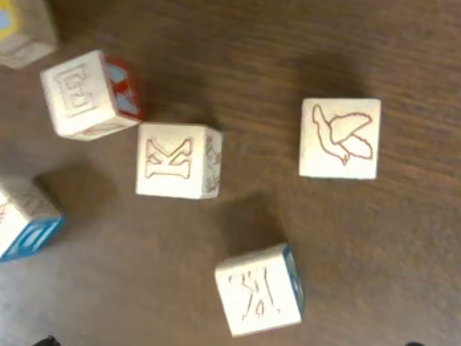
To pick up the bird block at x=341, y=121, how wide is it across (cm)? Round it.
Best guess: 3 cm.
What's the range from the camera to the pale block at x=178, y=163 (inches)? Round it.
Depth: 7 in.
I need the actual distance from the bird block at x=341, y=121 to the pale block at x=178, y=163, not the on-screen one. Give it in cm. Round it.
About 7 cm, straight-line.
